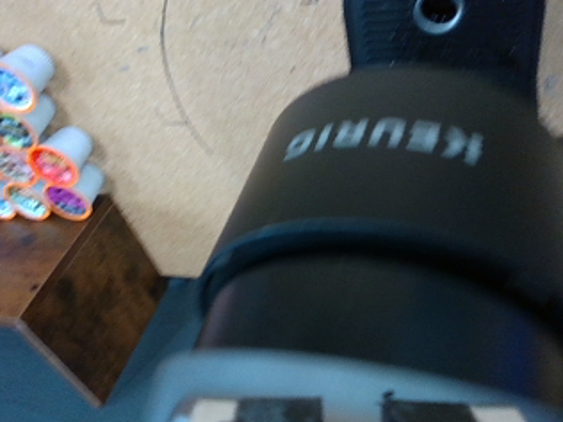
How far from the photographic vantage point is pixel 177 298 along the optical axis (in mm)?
673

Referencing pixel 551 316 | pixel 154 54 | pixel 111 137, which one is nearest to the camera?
pixel 551 316

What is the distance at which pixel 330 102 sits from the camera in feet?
0.574

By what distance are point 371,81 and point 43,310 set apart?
1.467ft

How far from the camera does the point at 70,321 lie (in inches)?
21.66

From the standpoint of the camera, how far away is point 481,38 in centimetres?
33.4

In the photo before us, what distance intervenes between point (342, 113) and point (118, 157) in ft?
1.409

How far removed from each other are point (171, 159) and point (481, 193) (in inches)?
16.90

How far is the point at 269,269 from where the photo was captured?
0.137 meters

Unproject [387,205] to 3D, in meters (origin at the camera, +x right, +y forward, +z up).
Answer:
(0.026, 0.133, 0.001)

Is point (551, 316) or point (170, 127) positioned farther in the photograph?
point (170, 127)

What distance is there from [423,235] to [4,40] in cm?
48.0

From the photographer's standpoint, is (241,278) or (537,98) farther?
(537,98)

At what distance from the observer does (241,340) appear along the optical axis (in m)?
0.122

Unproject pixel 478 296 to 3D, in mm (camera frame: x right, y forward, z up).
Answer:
(44, 123, -19)

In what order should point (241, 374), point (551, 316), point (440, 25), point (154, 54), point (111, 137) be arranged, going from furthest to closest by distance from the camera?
1. point (111, 137)
2. point (154, 54)
3. point (440, 25)
4. point (551, 316)
5. point (241, 374)

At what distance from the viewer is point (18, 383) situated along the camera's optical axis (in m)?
0.609

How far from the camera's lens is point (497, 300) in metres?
0.125

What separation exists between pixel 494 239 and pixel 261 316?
0.058 m

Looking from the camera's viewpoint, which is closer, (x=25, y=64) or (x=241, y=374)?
(x=241, y=374)

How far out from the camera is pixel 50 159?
52.2 cm

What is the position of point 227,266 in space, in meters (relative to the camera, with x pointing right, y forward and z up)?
(-0.015, 0.155, -0.016)

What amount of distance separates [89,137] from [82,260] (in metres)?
0.126
